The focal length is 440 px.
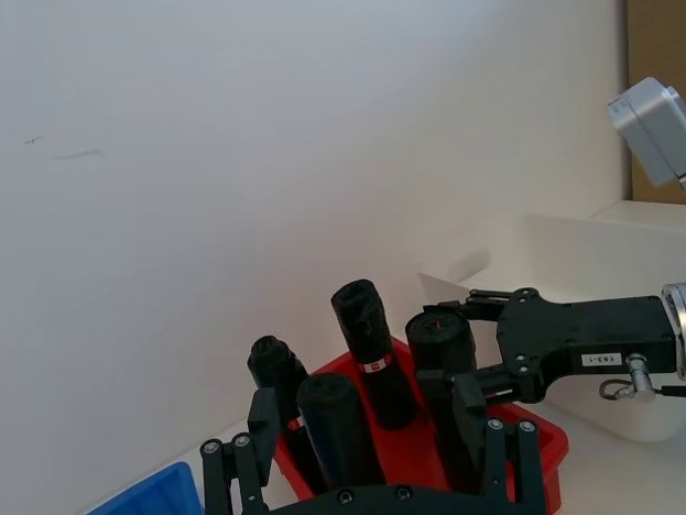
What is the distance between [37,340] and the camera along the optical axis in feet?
1.375

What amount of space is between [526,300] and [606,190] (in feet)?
2.148

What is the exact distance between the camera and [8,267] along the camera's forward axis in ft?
1.313

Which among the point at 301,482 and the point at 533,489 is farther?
the point at 301,482

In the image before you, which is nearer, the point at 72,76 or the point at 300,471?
the point at 300,471

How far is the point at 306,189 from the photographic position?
0.527 m

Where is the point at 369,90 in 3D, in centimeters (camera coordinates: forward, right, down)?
(54.4, 3.3, -21.0)

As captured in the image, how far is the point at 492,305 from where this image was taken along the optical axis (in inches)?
12.58

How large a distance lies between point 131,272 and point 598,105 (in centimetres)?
79.0

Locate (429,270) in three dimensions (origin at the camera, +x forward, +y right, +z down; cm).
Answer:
(55.0, 11.0, 1.6)

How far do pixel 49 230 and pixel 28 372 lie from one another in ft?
0.456

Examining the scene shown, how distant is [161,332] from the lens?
1.548ft

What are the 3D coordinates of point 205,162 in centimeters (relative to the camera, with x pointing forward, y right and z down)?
(46.8, -14.8, -10.3)

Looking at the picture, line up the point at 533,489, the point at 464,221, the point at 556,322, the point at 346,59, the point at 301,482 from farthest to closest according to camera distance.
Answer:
the point at 464,221, the point at 346,59, the point at 301,482, the point at 556,322, the point at 533,489

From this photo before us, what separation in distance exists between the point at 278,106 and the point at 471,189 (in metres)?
0.318

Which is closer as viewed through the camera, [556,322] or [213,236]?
[556,322]

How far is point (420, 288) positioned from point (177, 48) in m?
0.429

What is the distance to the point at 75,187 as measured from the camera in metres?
0.416

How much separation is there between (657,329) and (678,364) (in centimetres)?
2.0

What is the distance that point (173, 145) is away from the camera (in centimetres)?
45.0

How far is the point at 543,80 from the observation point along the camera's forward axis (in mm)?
682

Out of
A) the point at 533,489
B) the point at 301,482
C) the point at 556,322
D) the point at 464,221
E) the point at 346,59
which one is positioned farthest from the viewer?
the point at 464,221

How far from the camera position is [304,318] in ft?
1.811
